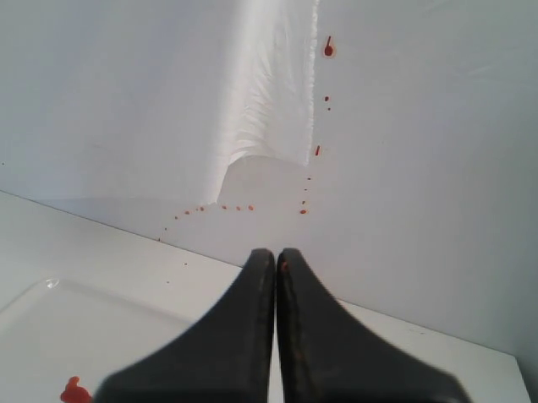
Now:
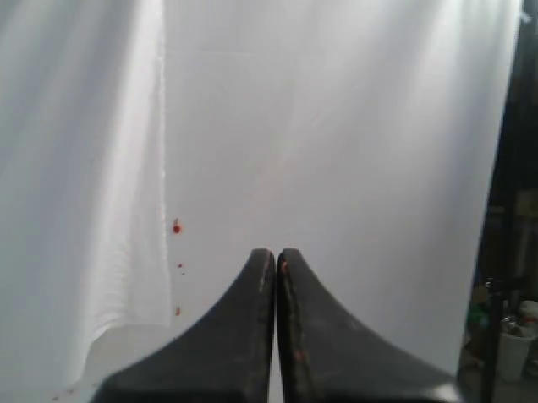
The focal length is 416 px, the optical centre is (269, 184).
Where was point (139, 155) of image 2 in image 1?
out of view
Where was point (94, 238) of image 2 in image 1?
[234, 51]
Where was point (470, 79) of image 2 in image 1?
out of view
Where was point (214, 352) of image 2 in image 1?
on the gripper
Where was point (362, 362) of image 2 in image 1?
on the gripper
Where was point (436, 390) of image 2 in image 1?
on the gripper
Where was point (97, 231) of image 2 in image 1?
[238, 42]
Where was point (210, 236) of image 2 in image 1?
[370, 64]
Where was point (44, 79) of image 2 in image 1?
out of view
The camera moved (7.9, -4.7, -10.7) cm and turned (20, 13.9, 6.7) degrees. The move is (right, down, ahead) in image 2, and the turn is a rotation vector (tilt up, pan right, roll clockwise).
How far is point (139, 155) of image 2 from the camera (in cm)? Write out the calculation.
Match in image 1: out of view, so can't triangulate
Depth: about 60.3 cm
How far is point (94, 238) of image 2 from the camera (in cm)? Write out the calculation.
Match in image 1: (234, 51)
Lens distortion: small
Without the rotation = (234, 51) rotated by (-20, -13.9, -6.7) degrees = (124, 209)
Shift in x = 124 - 94 = 30 px
Pixels from centre = 124 - 269 = -145 px
Depth = (focal length * move right - pixels from centre * move ahead) / shift = (416 * 7.9 - (-145) * (-10.7)) / 30 = (3286.4 - 1551.5) / 30 = 1734.9 / 30 = 57.8 cm
